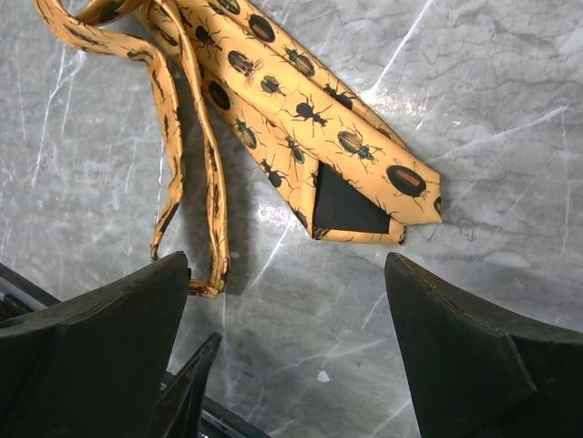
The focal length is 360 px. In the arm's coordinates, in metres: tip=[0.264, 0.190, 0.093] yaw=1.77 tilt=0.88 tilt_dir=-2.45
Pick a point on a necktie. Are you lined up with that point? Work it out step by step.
Necktie: at (342, 171)
Spot straight below the gripper: (353, 233)
Error right in the image: about -0.005 m
Error up in the image: about 0.038 m
Image right, in the arm's axes = (cos(yaw), sin(yaw)) = (cos(1.77), sin(1.77)) = (-0.198, 0.980)
Image up, in the arm's axes = (-sin(yaw), cos(yaw)) = (-0.980, -0.198)
Move = error right * image right + error up * image up = -0.005 * (-0.198, 0.980) + 0.038 * (-0.980, -0.198) = (-0.036, -0.012) m
Goal = tip + move = (0.264, 0.190) + (-0.036, -0.012) = (0.228, 0.178) m
Distance to move = sqrt((-0.036)^2 + (-0.012)^2) = 0.038 m
Lined up (within 0.02 m)? 0.038 >= 0.02, so no
